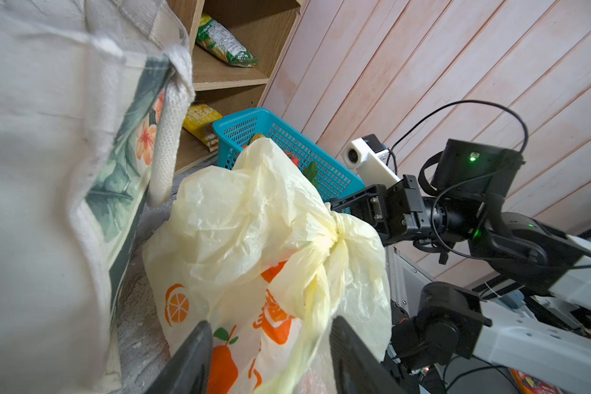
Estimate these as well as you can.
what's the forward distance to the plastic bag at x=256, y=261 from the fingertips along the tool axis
7.0 cm
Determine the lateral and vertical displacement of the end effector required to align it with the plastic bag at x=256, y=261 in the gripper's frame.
left 0.9 cm and down 2.4 cm
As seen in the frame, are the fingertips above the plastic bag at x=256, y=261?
no
